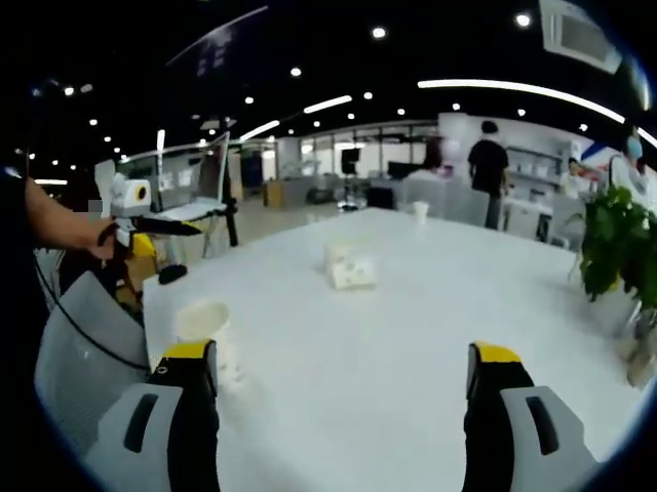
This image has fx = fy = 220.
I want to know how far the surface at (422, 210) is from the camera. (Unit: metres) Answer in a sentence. The camera sees the surface at (422, 210) at a depth of 0.93 metres.
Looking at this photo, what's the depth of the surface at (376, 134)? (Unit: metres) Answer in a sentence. The surface at (376, 134) is at a depth of 5.27 metres.
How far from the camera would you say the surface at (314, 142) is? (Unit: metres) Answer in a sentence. From where the picture was taken, the surface at (314, 142) is about 5.73 metres away.
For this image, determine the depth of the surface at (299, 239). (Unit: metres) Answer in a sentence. In this image, the depth of the surface at (299, 239) is roughly 0.77 metres.
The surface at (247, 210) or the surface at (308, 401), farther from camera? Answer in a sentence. Between the surface at (247, 210) and the surface at (308, 401), the more distant from the lens is the surface at (247, 210).
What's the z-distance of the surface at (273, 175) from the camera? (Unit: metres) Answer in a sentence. Seen from the camera, the surface at (273, 175) lies at a depth of 5.82 metres.
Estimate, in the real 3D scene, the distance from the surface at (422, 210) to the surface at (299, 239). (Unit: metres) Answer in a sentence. The real-world distance between the surface at (422, 210) and the surface at (299, 239) is approximately 0.56 metres.
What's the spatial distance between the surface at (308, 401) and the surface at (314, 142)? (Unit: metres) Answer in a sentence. The surface at (308, 401) and the surface at (314, 142) sit about 6.43 metres from each other.
